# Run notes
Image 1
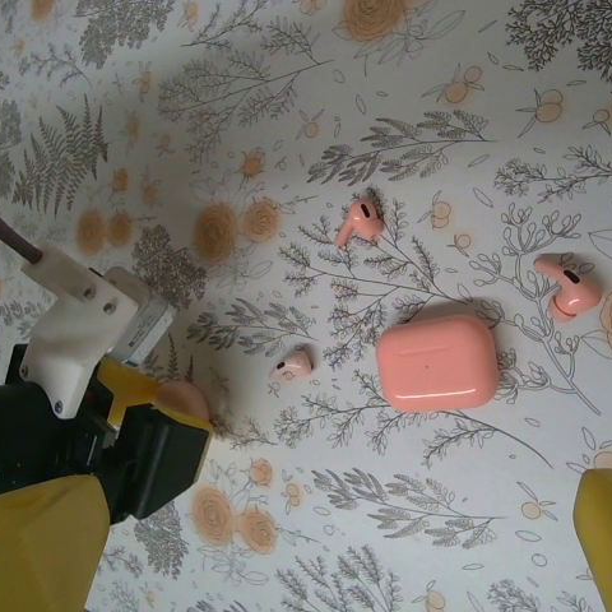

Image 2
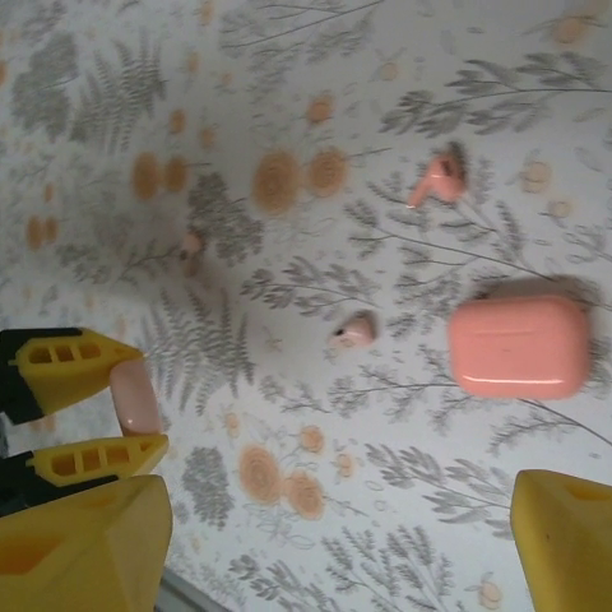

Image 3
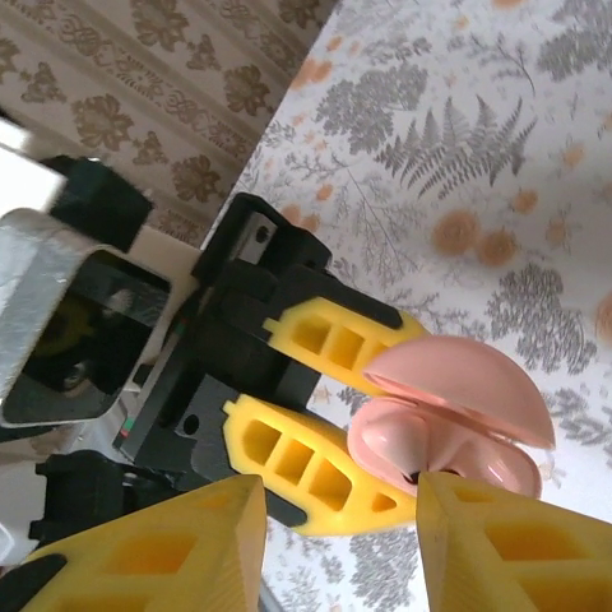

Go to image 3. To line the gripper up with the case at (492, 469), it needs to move 3.6 centimetres right.
